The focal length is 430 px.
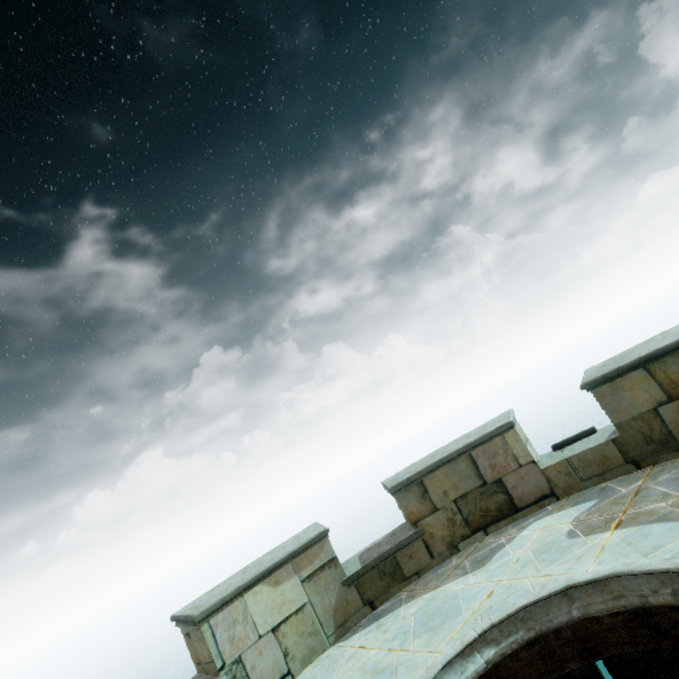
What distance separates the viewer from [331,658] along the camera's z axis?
5.84 m

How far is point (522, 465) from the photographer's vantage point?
6815 mm

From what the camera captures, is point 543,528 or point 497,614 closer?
point 497,614

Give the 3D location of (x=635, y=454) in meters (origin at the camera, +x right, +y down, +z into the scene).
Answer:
(4.31, 1.68, 5.93)

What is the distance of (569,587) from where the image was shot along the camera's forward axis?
160 inches

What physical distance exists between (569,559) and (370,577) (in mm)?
3241

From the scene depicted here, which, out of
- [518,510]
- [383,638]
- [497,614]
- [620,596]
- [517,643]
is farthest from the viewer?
[518,510]

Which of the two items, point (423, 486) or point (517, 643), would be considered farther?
point (423, 486)

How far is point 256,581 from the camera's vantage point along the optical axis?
623 centimetres

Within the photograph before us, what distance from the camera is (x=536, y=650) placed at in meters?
4.08

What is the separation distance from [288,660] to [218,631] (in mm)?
1092

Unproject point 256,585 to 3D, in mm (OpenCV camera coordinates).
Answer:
(-1159, 3522, 6212)

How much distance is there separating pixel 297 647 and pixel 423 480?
3.02 meters

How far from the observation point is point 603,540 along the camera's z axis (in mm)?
4640

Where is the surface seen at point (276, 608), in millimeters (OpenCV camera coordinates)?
(-874, 3852, 6198)

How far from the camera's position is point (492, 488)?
6.96 metres

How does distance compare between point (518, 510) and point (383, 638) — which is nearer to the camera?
point (383, 638)

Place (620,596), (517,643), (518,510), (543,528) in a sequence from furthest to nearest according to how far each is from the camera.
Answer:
(518,510) > (543,528) > (517,643) > (620,596)

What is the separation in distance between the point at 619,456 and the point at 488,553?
2.42 meters

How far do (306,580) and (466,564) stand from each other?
242 centimetres

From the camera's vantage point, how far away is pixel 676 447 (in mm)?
5519

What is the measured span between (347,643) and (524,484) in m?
3.55

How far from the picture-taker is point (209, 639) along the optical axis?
18.4 ft
